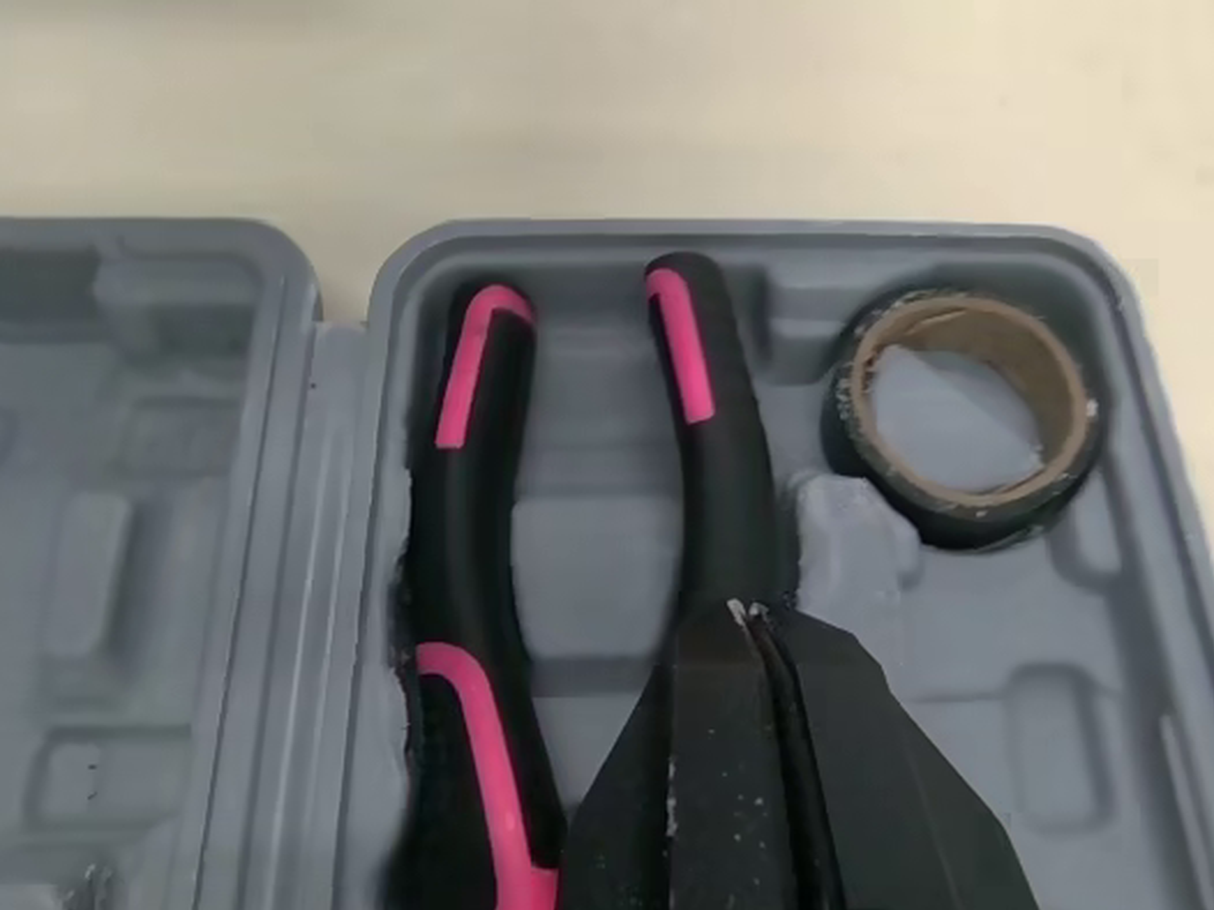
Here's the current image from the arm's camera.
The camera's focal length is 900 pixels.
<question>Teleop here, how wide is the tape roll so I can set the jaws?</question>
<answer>roughly 42 millimeters</answer>
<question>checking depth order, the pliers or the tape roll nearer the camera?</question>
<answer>the pliers</answer>
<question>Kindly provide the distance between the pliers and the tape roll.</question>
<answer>roughly 73 millimeters</answer>
